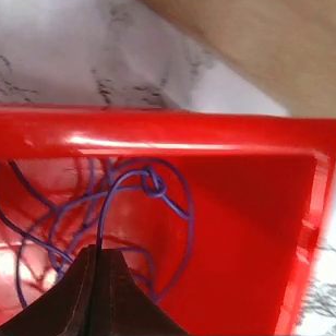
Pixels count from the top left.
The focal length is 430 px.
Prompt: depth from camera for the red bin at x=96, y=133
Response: 9 cm

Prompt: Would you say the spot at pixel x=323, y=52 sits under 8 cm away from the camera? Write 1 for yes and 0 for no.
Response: 0

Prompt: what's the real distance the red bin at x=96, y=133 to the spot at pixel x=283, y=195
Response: 7 cm

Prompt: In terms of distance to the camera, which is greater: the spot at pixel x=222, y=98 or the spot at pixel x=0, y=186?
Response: the spot at pixel x=222, y=98

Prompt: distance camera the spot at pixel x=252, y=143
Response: 11 cm

